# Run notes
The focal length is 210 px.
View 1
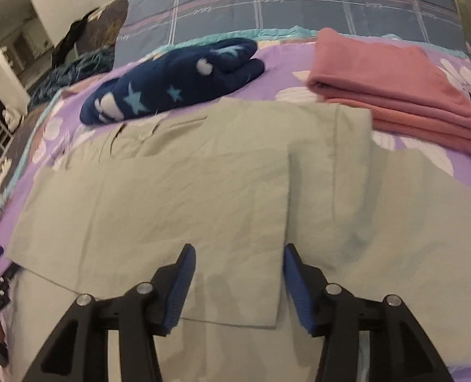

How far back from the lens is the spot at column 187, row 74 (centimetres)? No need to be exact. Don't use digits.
twenty-three centimetres
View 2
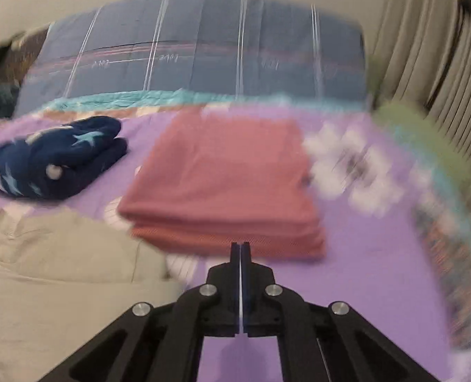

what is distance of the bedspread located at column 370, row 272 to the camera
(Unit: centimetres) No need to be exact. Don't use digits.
nineteen centimetres
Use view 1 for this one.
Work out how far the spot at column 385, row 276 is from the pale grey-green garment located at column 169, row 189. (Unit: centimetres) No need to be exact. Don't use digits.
seventeen centimetres
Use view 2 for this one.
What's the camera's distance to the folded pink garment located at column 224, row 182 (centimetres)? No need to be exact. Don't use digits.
twenty-two centimetres
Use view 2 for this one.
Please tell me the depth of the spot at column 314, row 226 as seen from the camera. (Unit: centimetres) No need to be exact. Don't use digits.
twenty centimetres
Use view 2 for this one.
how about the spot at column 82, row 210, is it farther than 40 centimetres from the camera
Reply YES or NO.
NO
